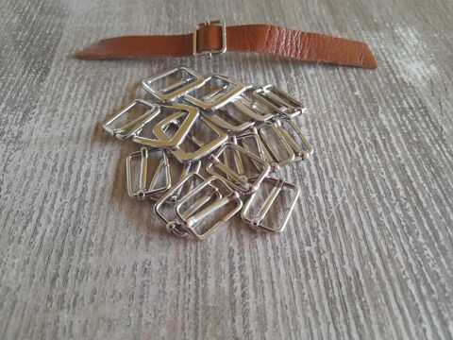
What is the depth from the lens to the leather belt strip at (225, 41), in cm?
24.7
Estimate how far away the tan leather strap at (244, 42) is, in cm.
24.7
